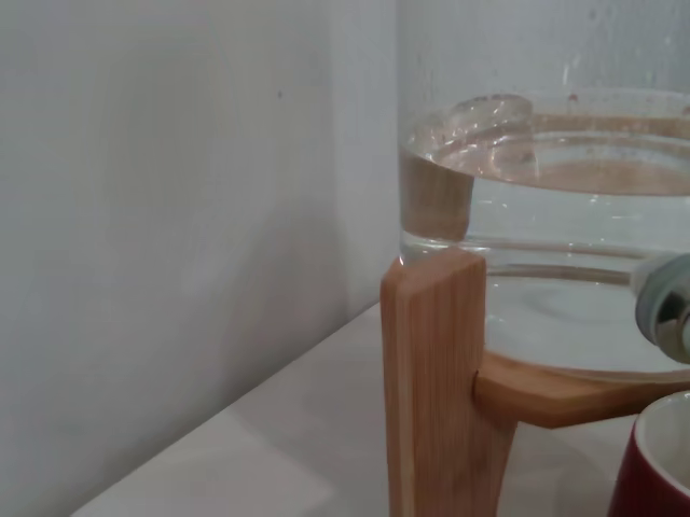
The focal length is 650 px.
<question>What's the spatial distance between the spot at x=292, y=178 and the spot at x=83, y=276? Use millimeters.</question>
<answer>Somewhere around 134 millimeters.</answer>
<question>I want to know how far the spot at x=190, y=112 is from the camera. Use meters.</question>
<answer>Looks like 0.312 meters.</answer>
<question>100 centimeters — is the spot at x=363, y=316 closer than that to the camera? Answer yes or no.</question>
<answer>yes</answer>
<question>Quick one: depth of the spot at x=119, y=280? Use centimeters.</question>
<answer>About 30.4 centimeters from the camera.</answer>
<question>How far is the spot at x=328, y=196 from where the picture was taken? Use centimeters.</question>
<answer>The camera is 40.6 centimeters from the spot at x=328, y=196.</answer>
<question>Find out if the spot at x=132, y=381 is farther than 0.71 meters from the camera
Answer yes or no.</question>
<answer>no</answer>
